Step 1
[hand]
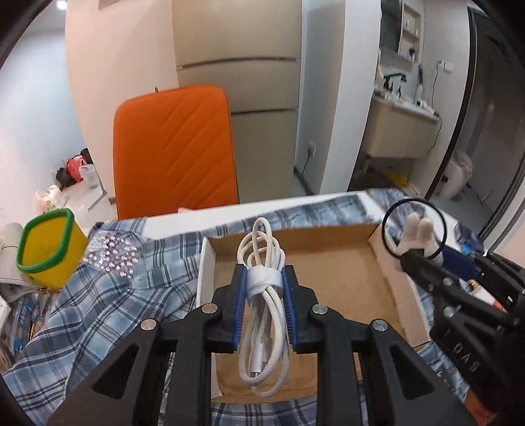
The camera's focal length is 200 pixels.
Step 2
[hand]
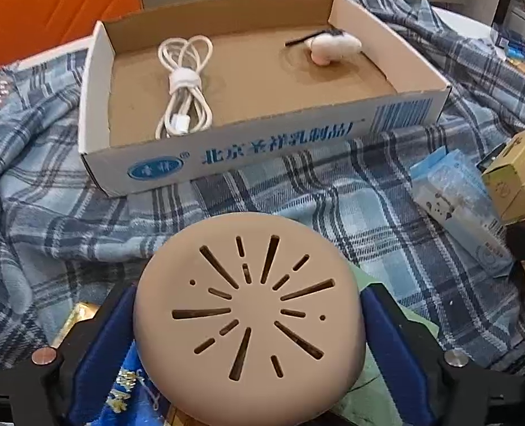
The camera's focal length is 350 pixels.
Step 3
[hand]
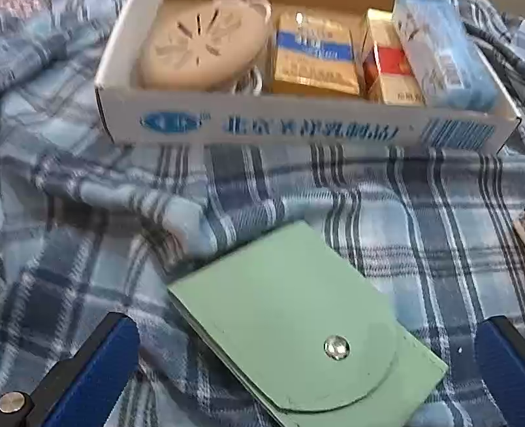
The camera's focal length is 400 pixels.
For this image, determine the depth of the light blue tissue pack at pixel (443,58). approx. 0.192 meters
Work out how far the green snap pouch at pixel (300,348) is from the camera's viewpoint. approx. 0.135 meters
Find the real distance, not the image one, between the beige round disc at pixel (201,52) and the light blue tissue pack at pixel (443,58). approx. 0.136 meters
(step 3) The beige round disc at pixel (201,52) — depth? approx. 0.214 meters
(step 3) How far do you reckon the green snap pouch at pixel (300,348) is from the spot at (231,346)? approx. 0.025 meters
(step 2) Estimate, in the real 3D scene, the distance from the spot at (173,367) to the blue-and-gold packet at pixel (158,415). approx. 0.029 meters
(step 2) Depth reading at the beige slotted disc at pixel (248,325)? approx. 0.104 meters
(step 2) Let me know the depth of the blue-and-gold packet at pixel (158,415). approx. 0.102 meters
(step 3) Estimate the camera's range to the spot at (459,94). approx. 0.192 meters
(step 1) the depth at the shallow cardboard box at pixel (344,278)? approx. 0.238 meters
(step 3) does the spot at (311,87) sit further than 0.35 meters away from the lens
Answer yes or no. no
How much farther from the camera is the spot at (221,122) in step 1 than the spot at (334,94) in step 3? 0.170 meters
